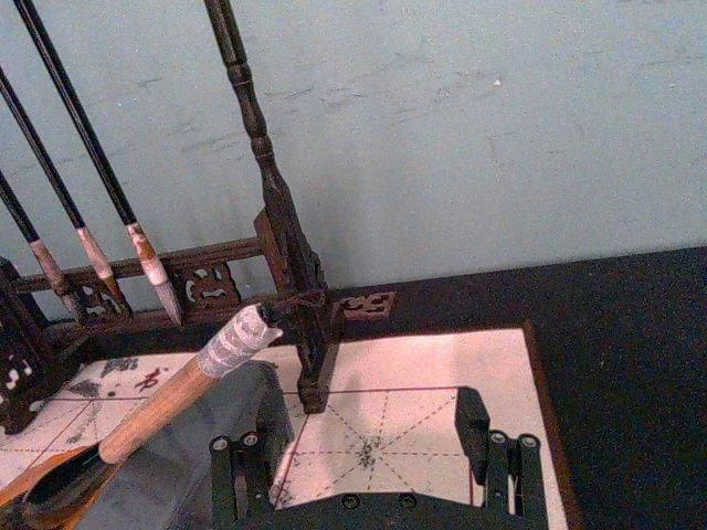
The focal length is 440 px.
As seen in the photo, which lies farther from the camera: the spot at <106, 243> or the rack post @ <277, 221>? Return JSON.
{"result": "spot at <106, 243>"}
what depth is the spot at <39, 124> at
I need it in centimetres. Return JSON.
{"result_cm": 40.9}
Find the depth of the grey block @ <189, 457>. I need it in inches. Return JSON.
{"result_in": 7.4}
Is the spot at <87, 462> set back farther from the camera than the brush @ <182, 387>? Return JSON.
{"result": true}
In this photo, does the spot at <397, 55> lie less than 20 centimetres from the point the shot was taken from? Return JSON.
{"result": false}
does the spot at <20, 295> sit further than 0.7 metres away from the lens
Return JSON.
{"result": false}
